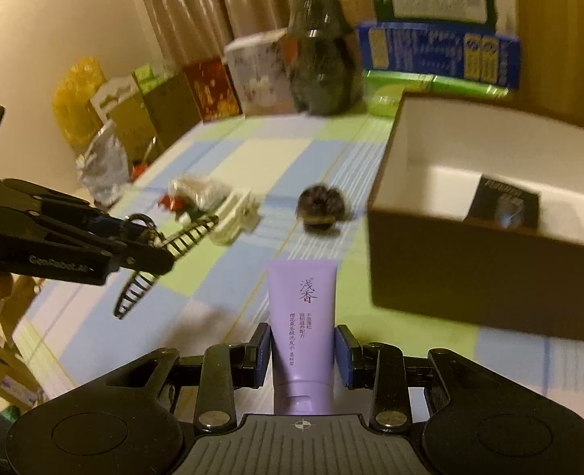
Of the surface at (153, 115) and the surface at (538, 125), the one sitting further away is the surface at (153, 115).
In this photo, of the surface at (163, 333) and the surface at (513, 265), the one closer to the camera is the surface at (513, 265).
The z-distance from the camera to the surface at (188, 293) is 12.9in.
For the surface at (330, 276) versus the surface at (409, 125), the deeper object is the surface at (409, 125).
The Euclidean distance from the surface at (409, 125) to the surface at (153, 115) measures 45.6in.
